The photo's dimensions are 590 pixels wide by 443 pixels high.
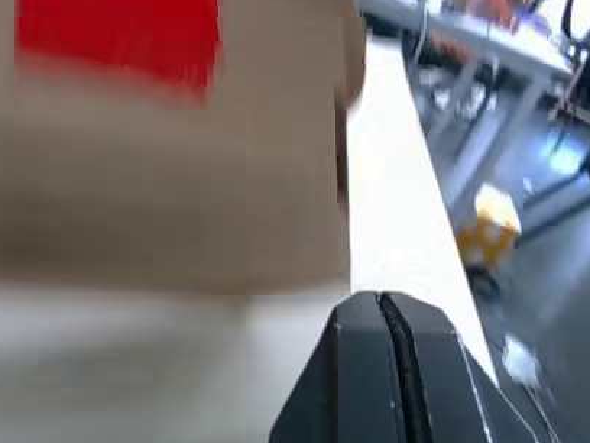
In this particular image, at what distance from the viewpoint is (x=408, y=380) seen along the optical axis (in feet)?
0.212

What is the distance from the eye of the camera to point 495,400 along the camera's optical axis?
63 mm

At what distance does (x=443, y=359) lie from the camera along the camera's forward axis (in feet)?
0.219

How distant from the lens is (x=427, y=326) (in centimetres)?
7.3

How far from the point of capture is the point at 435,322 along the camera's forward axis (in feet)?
0.246

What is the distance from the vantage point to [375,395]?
0.061 meters

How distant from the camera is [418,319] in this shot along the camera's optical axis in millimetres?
76

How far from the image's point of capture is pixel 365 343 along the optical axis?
6.9cm

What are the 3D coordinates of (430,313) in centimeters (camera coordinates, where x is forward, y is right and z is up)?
(7.8, 1.9, -1.3)

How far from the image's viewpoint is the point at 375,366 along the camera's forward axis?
6.5 centimetres
